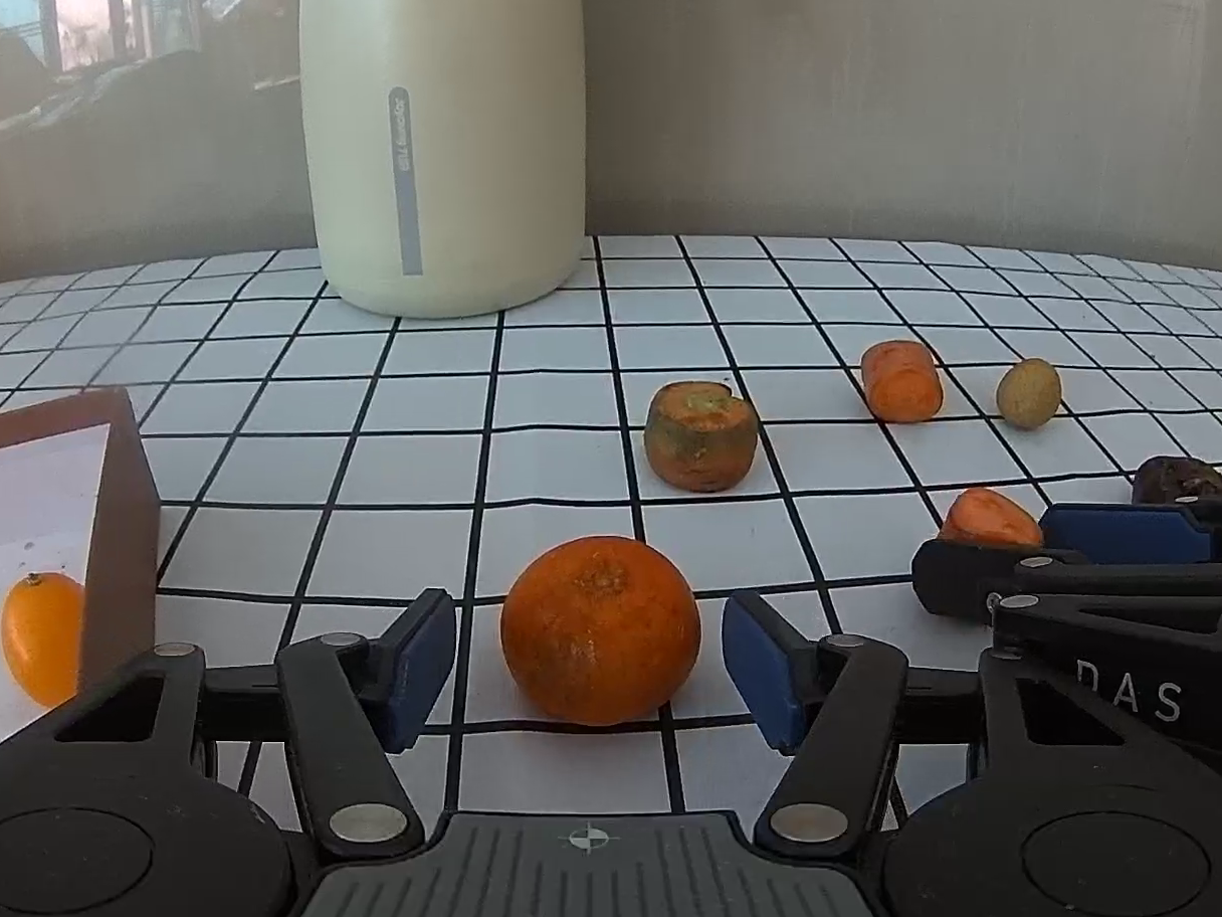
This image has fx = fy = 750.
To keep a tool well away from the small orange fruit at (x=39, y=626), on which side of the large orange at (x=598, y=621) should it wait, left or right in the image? right
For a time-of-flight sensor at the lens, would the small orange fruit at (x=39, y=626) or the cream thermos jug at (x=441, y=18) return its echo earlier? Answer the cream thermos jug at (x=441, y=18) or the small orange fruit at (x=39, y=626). the small orange fruit
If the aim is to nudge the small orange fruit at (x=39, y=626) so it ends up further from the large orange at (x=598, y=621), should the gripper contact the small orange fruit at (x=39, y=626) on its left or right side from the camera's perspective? right
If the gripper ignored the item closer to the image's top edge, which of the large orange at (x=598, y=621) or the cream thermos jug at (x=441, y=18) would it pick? the large orange
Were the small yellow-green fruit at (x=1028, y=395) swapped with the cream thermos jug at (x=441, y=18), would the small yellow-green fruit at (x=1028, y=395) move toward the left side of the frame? yes
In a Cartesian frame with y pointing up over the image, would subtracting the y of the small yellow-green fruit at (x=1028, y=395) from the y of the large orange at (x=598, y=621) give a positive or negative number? negative
